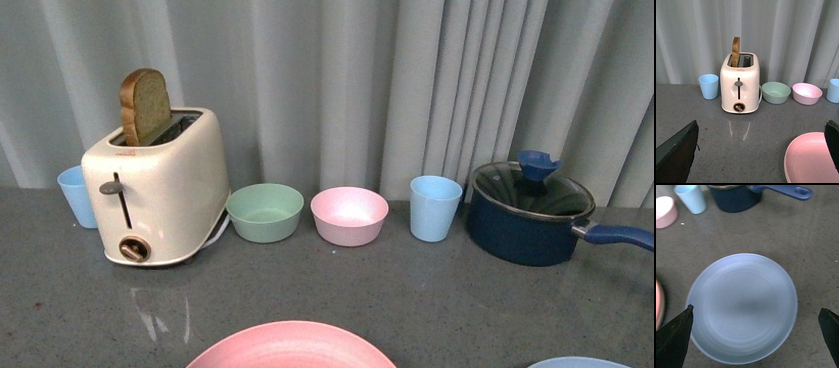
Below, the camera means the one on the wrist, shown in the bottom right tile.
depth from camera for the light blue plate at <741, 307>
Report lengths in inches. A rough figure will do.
~12 inches

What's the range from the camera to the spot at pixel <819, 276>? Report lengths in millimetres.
~312 millimetres

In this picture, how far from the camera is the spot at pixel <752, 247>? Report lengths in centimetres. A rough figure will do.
~38 centimetres

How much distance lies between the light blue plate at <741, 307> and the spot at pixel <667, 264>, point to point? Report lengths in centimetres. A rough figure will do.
~25 centimetres

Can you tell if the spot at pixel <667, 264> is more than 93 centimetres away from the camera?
No

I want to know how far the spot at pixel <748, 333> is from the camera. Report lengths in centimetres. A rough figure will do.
~28 centimetres

